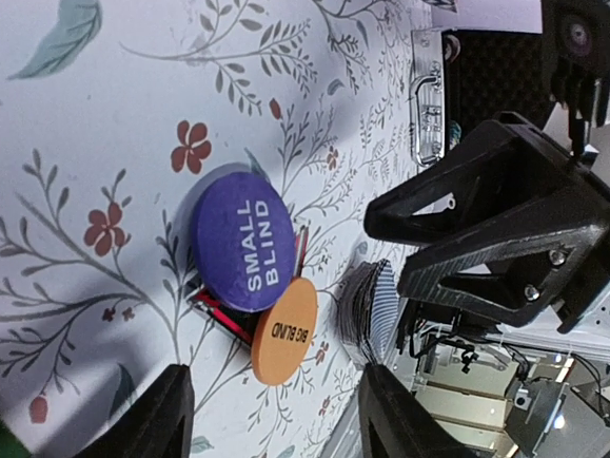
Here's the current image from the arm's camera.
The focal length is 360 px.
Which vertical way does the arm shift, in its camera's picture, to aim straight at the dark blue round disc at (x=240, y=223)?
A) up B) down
A
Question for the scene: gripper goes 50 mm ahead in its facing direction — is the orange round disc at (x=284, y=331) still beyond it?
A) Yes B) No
B
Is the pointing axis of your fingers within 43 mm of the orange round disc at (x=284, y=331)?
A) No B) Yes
B
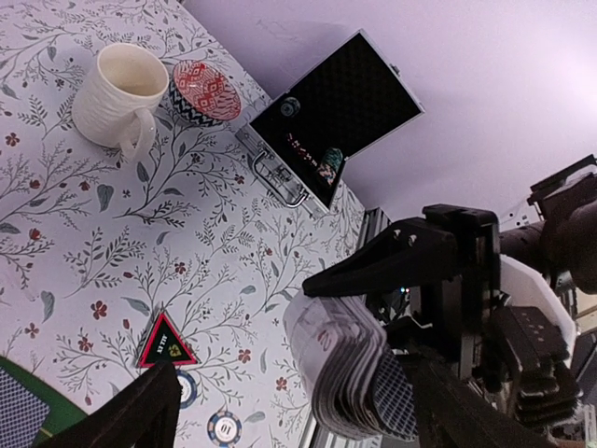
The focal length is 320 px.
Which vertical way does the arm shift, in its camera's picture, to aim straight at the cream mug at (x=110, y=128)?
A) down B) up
B
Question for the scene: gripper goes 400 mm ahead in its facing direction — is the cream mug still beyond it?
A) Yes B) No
B
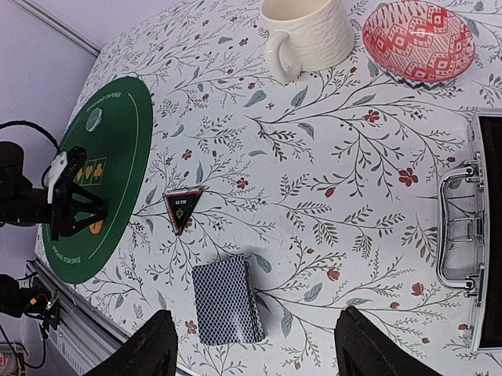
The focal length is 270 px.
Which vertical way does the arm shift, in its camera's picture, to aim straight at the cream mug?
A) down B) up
B
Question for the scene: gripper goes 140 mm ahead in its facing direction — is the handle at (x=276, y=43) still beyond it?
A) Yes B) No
A
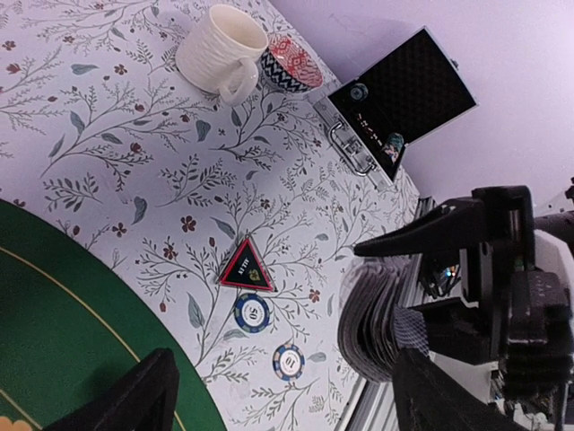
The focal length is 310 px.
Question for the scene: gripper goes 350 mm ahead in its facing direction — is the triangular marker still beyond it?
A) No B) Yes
A
